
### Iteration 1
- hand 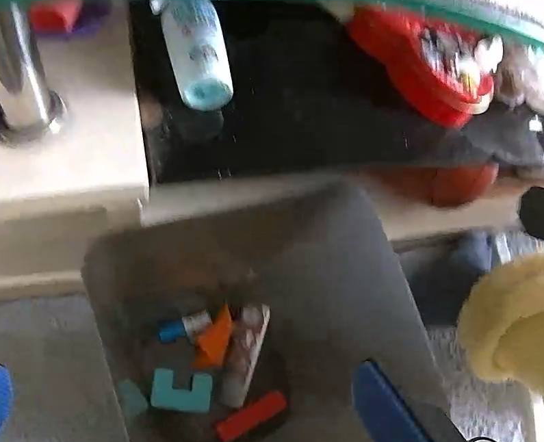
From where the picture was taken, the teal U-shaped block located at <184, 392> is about 21 cm away.
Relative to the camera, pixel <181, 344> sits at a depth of 22 cm.
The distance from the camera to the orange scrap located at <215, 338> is 22 cm.

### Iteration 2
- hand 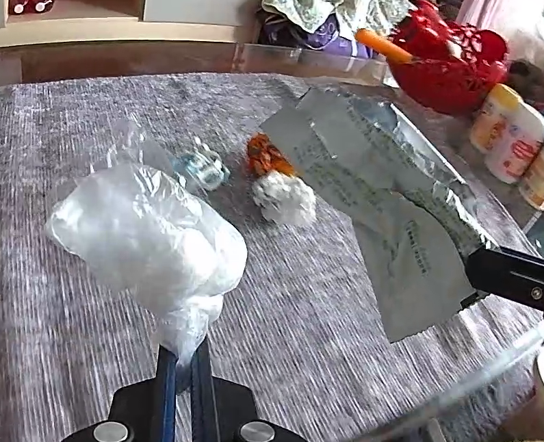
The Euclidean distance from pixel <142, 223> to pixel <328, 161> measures 11 cm.
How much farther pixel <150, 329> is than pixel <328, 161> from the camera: 4 cm.
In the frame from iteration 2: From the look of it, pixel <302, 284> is 29 cm from the camera.
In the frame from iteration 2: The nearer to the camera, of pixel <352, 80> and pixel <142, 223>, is pixel <142, 223>.
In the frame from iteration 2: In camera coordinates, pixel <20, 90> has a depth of 36 cm.
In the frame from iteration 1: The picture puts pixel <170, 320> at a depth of 22 cm.
